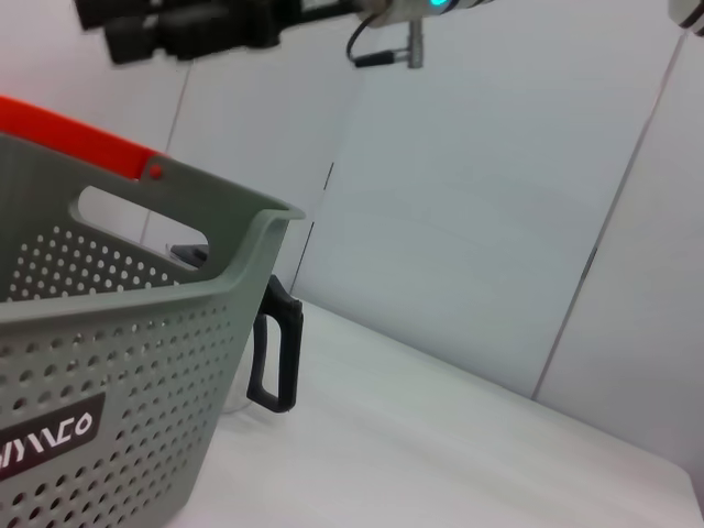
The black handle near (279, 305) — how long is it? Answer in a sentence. Measured end to end, the black handle near (279, 305) is approximately 9.9 centimetres.
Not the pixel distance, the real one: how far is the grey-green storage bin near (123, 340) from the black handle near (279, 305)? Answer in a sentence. The 3D distance between the grey-green storage bin near (123, 340) and the black handle near (279, 305) comes to 25.3 centimetres.
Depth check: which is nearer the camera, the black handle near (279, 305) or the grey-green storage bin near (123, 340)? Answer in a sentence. Of the black handle near (279, 305) and the grey-green storage bin near (123, 340), the one in front from the camera's view is the grey-green storage bin.
